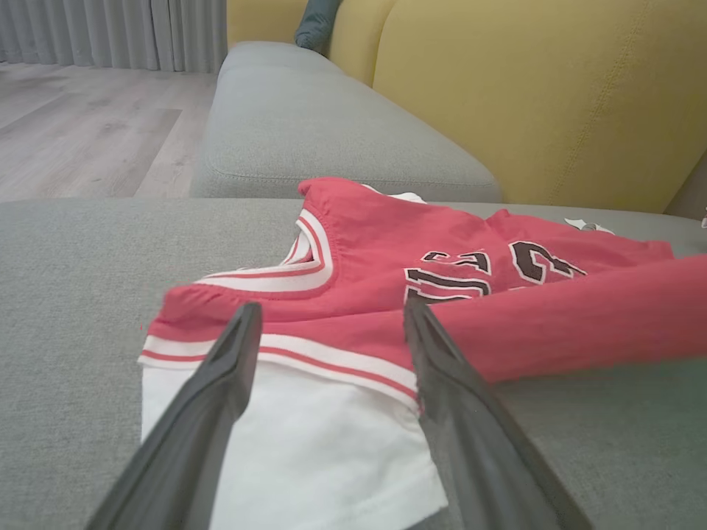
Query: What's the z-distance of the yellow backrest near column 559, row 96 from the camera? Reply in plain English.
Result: It's about 63.0 centimetres away.
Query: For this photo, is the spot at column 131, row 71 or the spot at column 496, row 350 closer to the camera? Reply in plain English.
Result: The spot at column 496, row 350, I think.
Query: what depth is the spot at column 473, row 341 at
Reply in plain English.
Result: Looks like 18.9 centimetres.
